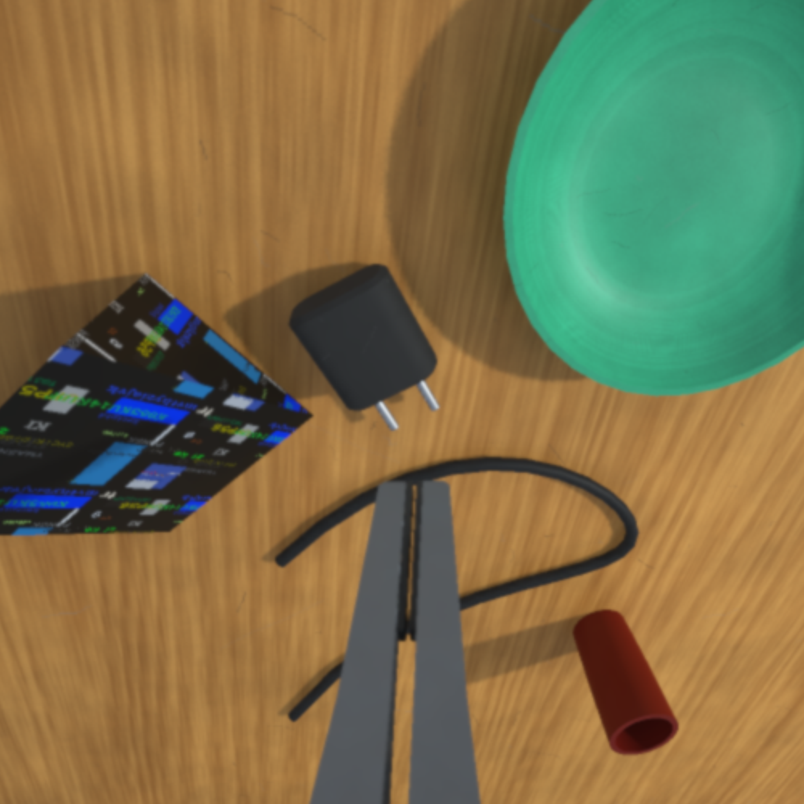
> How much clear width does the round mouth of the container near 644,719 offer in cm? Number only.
3.1
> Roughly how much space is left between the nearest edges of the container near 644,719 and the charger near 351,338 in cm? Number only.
18.1
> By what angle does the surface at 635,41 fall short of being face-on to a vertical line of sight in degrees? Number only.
33
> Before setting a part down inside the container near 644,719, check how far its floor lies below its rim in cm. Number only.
5.8
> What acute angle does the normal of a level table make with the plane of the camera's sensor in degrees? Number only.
60
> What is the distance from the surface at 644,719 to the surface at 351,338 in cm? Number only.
23.6
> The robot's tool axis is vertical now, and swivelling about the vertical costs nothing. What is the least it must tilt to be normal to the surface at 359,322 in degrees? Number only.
0
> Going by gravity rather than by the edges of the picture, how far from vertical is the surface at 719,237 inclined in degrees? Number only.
90
